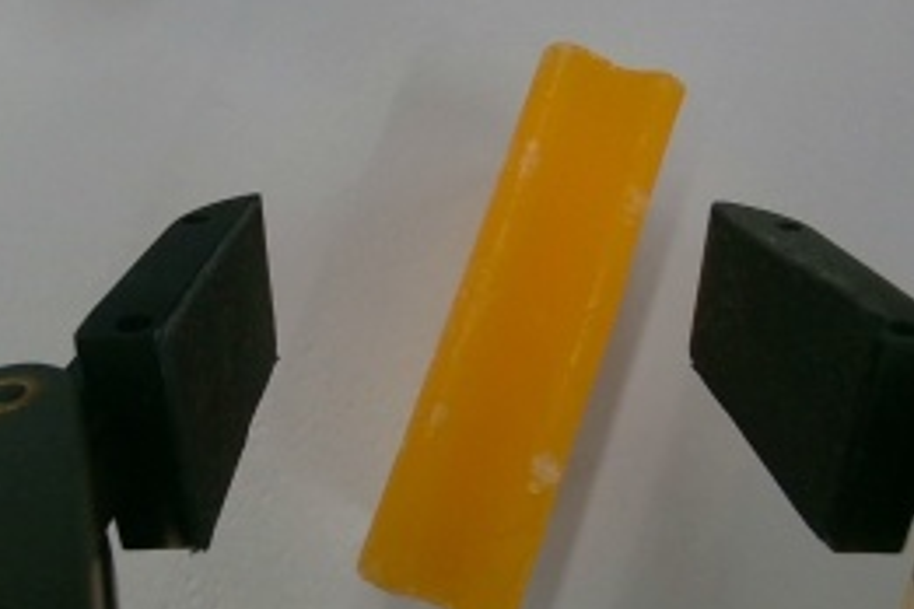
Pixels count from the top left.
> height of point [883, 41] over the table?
approximately 0 centimetres
